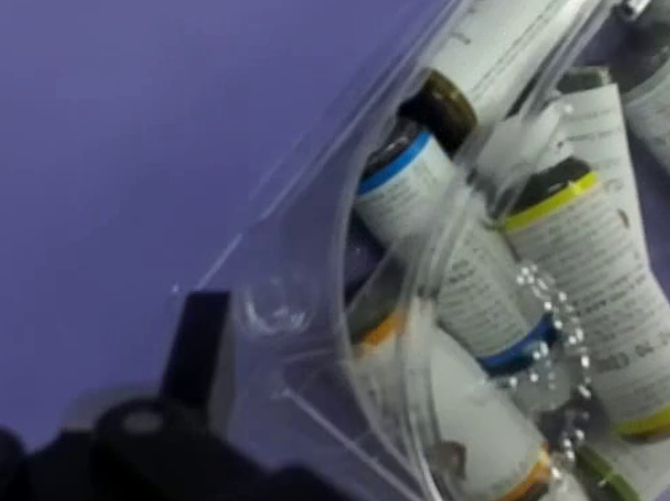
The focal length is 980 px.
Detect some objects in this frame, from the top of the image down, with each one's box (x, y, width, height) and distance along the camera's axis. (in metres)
1. small white labeled bottle: [550, 65, 96, 183], 0.232 m
2. small white labeled bottle: [354, 119, 201, 254], 0.221 m

